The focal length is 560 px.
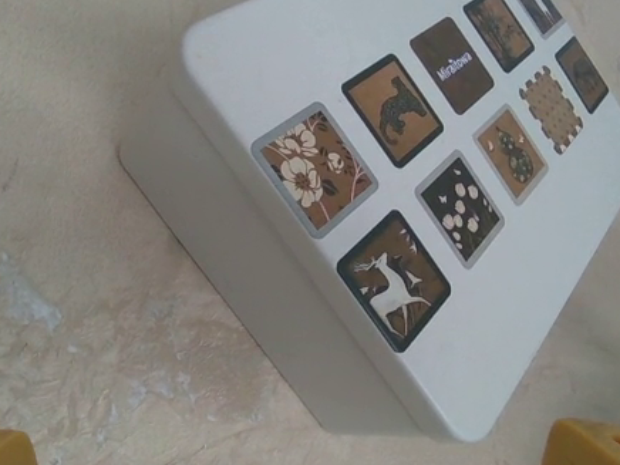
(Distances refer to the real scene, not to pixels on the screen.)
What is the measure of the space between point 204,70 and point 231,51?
1.4 cm

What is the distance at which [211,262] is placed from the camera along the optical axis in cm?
24.0

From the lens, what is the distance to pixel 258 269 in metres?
0.217

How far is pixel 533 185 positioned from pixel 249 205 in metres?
0.142

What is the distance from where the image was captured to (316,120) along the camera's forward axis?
0.655ft

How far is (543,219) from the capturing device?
0.852 feet

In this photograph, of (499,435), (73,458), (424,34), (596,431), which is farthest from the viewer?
(499,435)

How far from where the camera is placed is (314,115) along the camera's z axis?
0.200 m

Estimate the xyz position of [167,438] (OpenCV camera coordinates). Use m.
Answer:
(-0.058, 0.084, 0.220)

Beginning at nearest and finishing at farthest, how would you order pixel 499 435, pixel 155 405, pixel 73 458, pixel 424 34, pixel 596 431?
pixel 596 431 < pixel 73 458 < pixel 155 405 < pixel 424 34 < pixel 499 435

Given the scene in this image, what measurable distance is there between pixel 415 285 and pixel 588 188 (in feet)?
0.461

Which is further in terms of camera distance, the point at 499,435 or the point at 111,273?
the point at 499,435

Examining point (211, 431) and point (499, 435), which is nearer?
point (211, 431)

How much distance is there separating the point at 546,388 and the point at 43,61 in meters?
0.342

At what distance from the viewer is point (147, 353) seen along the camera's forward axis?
22.6 centimetres

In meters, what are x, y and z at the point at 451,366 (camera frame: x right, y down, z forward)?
(0.051, 0.048, 0.202)

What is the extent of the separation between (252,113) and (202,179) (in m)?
0.036

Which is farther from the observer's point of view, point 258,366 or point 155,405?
point 258,366

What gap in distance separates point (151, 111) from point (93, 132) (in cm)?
5.4

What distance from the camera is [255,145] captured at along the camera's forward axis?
18.2 centimetres

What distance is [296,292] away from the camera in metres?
0.208

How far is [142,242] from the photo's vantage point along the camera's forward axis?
0.239 metres

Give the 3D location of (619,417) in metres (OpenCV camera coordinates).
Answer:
(0.215, 0.129, 0.392)
